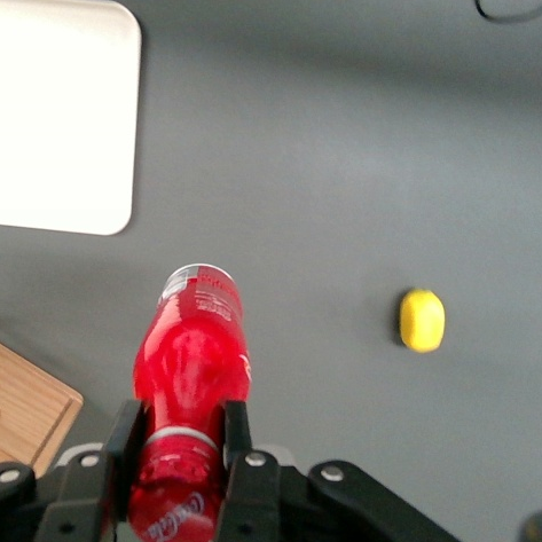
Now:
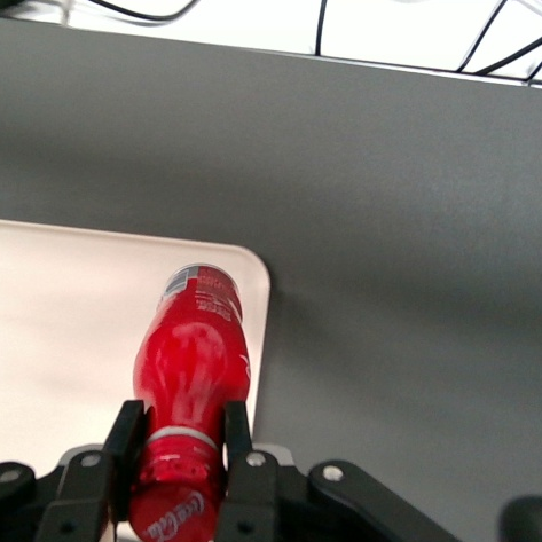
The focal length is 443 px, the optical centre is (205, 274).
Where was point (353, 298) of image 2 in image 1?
[208, 50]
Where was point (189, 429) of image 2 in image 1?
moved
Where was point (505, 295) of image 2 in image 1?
[313, 46]
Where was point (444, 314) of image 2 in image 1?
[271, 61]
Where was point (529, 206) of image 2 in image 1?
out of view
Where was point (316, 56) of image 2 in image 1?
out of view
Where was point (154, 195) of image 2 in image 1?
out of view
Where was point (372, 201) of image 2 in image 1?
out of view
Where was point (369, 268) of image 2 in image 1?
[219, 26]
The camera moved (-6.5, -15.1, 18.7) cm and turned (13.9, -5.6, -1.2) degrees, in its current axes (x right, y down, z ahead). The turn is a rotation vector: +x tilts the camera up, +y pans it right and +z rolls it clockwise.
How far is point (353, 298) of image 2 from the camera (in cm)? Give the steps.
Same point in image 1: (208, 50)
Lens distortion: small
Without the rotation = (208, 50) rotated by (-13.9, 5.6, 1.2) degrees = (253, 172)
Disparity in y = 172 - 298 = -126 px
Pixels from centre = 172 - 274 = -102 px
Depth = (focal length * move down - pixels from centre * move ahead) / disparity = (443 * (-15.1) - (-102) * 18.7) / (-126) = (-6689.3 - (-1907.4)) / (-126) = -4781.9 / (-126) = 38.0 cm
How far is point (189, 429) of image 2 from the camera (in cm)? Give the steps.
Same point in image 1: it moved, so can't triangulate
Depth ~ 13.1 cm
